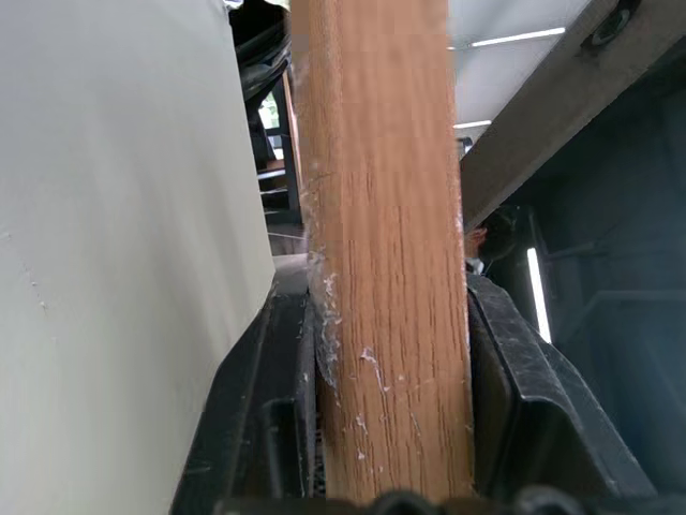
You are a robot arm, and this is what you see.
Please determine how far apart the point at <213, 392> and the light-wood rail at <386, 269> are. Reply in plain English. The direct distance between the point at <213, 392> and the light-wood rail at <386, 269> works out to 1.3 inches.
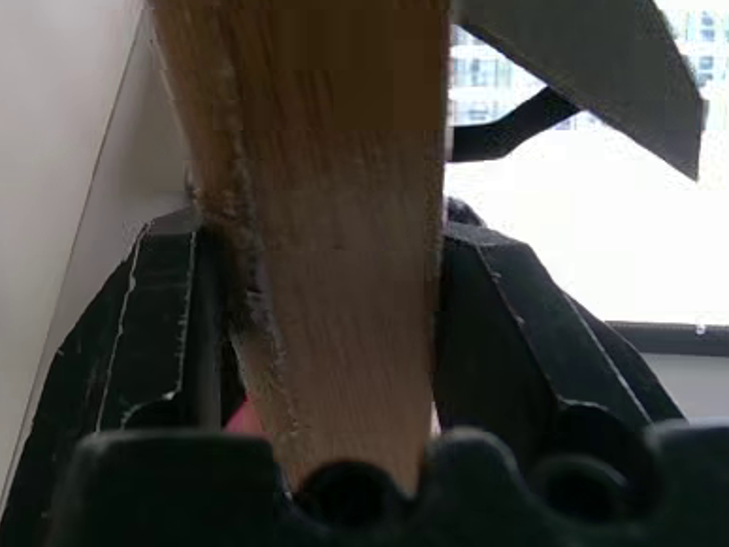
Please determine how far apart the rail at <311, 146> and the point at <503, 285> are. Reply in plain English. The direct distance between the rail at <311, 146> and the point at <503, 285> works out to 1.0 inches.
